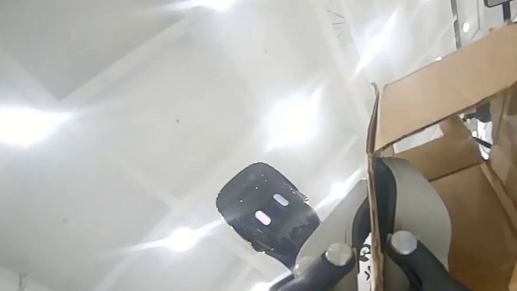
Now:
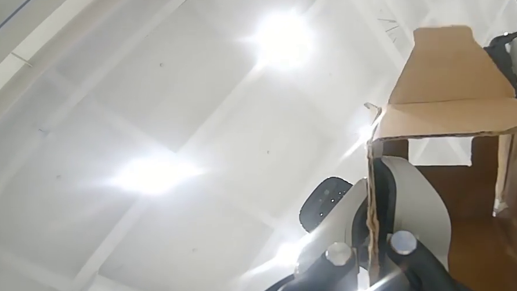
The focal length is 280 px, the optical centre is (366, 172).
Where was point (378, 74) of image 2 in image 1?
[316, 66]
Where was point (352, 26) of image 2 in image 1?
[298, 10]
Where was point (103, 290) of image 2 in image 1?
out of view
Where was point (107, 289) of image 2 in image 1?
out of view
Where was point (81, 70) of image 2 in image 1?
out of view
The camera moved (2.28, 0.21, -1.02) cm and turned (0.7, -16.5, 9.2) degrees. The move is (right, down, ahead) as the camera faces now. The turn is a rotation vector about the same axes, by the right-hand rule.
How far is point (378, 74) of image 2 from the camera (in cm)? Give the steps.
In image 1: (316, 66)
Lens distortion: small
Corrected for the turn = (316, 66) rotated by (-0.7, 16.5, -9.2) degrees = (381, 74)
Shift in x = 381 - 378 = 3 px, too small to triangulate
Depth: about 384.0 cm
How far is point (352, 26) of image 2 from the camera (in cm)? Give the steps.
In image 1: (298, 10)
Lens distortion: small
Corrected for the turn = (298, 10) rotated by (-0.7, 16.5, -9.2) degrees = (356, 27)
Shift in x = 356 - 352 = 4 px, too small to triangulate
Depth: about 359.2 cm
